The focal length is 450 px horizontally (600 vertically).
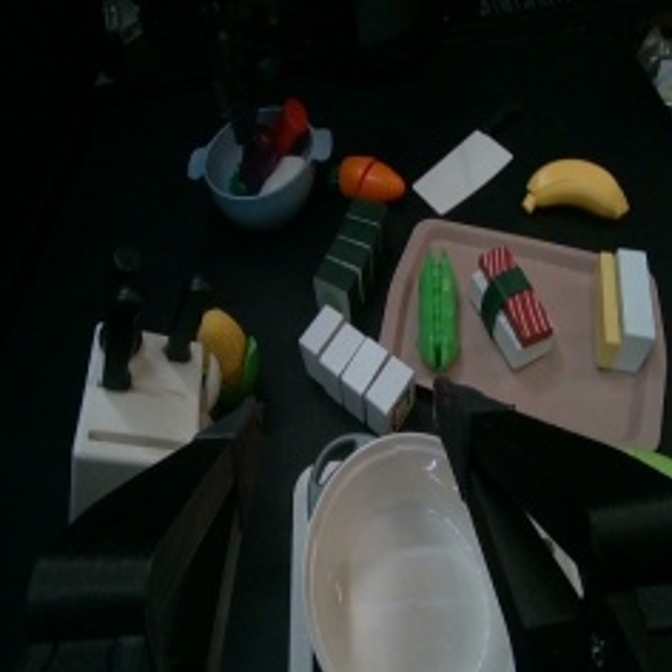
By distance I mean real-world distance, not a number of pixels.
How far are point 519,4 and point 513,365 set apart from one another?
518 millimetres

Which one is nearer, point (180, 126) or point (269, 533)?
point (269, 533)

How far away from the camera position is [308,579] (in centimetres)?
25.6

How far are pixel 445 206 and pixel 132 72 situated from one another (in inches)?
22.49

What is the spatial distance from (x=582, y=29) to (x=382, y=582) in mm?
661

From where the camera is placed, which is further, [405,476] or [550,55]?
[550,55]

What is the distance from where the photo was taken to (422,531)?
302 mm

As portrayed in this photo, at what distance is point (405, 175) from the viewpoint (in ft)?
1.81

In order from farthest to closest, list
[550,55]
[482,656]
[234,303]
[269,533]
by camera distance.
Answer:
[550,55] > [234,303] > [269,533] > [482,656]

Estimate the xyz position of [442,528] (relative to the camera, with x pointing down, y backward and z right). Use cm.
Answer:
(9.9, -30.3, 7.3)

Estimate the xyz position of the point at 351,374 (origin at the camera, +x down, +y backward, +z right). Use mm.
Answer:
(25, -382, 13)

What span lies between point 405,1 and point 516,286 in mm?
417

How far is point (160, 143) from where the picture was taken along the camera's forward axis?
65.3cm

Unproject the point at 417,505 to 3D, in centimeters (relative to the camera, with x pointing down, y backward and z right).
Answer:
(8.7, -30.3, 5.5)

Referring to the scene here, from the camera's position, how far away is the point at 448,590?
0.29 m

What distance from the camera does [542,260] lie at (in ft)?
1.50

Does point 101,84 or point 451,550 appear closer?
point 451,550

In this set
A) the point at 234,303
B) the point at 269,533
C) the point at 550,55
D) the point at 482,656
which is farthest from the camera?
the point at 550,55

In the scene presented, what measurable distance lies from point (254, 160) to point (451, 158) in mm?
240

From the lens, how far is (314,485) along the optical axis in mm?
286

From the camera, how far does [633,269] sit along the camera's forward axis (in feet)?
1.29

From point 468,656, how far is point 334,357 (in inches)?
7.85

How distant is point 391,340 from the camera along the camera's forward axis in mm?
431
